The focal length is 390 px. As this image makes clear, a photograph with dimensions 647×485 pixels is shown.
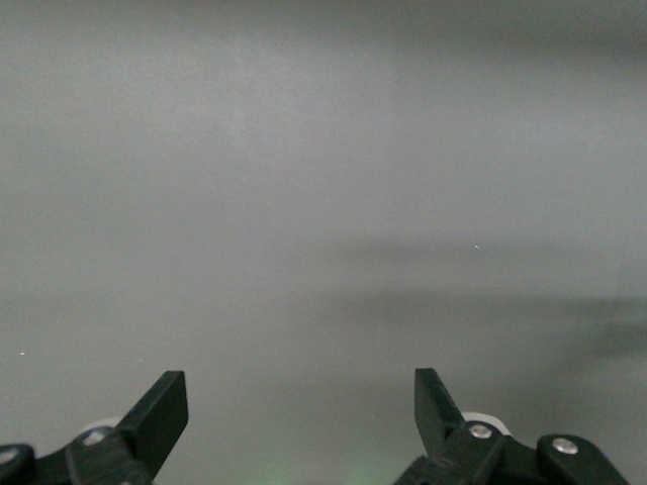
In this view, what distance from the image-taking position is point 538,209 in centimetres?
56.5

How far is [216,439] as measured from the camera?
65.1 cm

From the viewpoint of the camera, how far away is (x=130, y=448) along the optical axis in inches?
4.36

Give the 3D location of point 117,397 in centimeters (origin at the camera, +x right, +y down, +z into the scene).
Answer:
(-34.0, 24.6, 63.2)

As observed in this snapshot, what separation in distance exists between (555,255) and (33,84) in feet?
2.537

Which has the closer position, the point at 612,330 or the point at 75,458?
the point at 75,458

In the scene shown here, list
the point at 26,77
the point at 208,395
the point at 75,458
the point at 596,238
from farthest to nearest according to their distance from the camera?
the point at 208,395 > the point at 596,238 > the point at 26,77 > the point at 75,458

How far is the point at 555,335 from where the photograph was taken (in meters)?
0.611

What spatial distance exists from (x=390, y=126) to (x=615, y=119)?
311 millimetres

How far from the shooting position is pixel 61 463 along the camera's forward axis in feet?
0.334

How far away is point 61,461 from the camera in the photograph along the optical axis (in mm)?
102

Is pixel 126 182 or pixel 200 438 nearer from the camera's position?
pixel 126 182

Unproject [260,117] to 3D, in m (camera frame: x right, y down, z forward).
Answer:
(-0.091, -0.177, 0.534)

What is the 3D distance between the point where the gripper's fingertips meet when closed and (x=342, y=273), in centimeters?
42.3

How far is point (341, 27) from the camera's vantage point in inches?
20.04

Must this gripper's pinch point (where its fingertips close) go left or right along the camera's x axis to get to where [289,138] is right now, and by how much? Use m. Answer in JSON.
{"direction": "left", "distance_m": 0.041}

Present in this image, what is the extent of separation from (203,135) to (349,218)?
23.3 cm

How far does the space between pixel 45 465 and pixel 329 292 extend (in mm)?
497

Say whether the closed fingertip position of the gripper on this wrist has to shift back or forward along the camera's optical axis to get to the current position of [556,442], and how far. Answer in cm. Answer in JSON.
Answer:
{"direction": "back", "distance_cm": 6.4}

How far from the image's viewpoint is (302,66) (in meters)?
0.519

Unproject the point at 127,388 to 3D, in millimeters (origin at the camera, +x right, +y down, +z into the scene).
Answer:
(-321, 229, 629)

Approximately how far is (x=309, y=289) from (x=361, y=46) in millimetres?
344

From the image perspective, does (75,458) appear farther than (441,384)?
No

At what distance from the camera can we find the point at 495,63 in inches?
20.46

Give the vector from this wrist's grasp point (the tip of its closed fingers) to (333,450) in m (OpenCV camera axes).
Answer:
(0.021, 0.281, 0.493)

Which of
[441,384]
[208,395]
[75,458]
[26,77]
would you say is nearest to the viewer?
[75,458]

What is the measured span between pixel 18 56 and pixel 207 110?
254 mm
